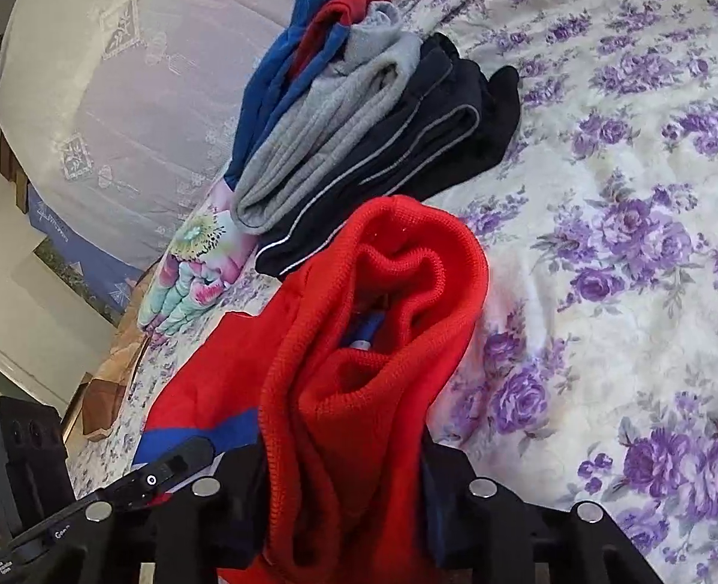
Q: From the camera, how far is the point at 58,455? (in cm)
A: The camera is separated from the point at 58,455 by 18.0 cm.
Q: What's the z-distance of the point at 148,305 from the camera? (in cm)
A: In camera coordinates, the point at 148,305 has a depth of 66.2 cm.
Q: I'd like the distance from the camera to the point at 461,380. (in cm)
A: The point at 461,380 appears at a camera distance of 13.9 cm.
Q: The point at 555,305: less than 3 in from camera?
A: no
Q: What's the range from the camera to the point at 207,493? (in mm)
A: From the viewpoint of this photo, the point at 207,493 is 68 mm away.
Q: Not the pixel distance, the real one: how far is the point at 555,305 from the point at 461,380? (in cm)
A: The 3D distance between the point at 555,305 and the point at 461,380 comes to 4.8 cm.
